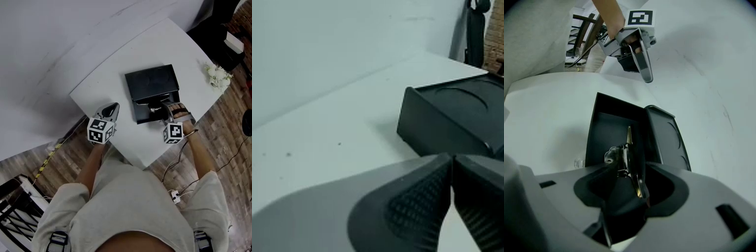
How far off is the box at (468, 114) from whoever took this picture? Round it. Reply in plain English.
Depth: 22 cm.
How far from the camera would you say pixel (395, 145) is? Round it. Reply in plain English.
27 cm from the camera.
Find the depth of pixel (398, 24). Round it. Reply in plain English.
Somewhere near 44 cm.
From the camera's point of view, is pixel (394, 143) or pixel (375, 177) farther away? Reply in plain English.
Pixel (394, 143) is farther.
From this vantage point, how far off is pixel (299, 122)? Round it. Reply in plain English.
The depth is 29 cm.
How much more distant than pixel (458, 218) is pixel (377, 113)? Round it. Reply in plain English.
Pixel (377, 113) is farther by 15 cm.
